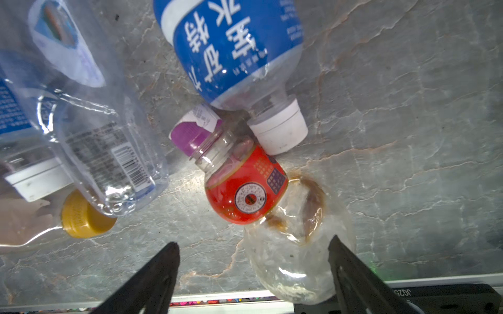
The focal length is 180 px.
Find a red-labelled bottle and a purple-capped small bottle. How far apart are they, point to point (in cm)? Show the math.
Red-labelled bottle: pixel (245, 190), depth ≈ 9.9 cm
Purple-capped small bottle: pixel (190, 133), depth ≈ 10.4 cm
Difference across the image ≈ 4.5 cm
Depth difference = 10.4 − 9.9 = 0.5 cm
Straight-line distance = √(difference across the image² + depth difference²) = √(4.5² + 0.5²) = 4.5 cm
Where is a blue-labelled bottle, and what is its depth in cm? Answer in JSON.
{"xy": [234, 49], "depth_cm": 7.0}
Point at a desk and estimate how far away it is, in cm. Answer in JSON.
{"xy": [408, 108], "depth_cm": 13.0}
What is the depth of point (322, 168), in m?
0.149
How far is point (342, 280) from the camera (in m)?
0.083
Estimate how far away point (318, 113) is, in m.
0.136
